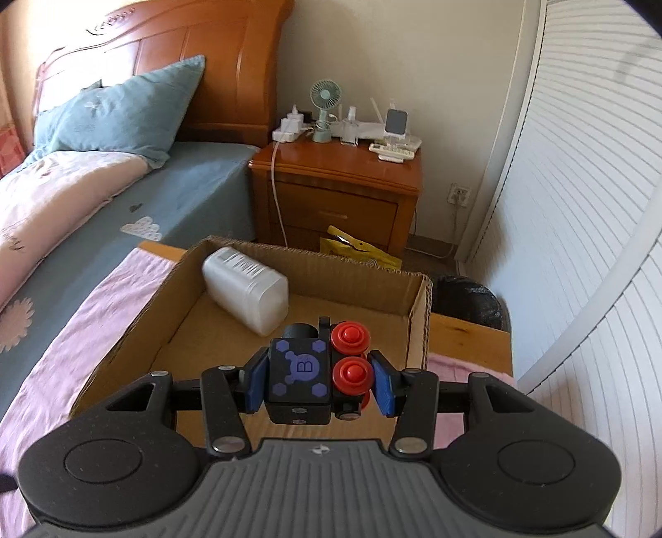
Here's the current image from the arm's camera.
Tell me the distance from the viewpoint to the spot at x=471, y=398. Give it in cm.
About 7.6 centimeters.
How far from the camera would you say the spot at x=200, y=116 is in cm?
I'd say 91.5 centimeters.
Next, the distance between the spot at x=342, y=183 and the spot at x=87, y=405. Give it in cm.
They're about 74.0 centimeters apart.
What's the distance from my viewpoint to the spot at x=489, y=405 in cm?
The camera is 6.9 centimeters from the spot at x=489, y=405.
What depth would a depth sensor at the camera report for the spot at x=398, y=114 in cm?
Around 77.4 centimeters.
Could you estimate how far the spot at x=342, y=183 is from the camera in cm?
Somewhere near 77.9 centimeters.
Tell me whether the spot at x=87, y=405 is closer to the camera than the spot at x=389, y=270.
yes
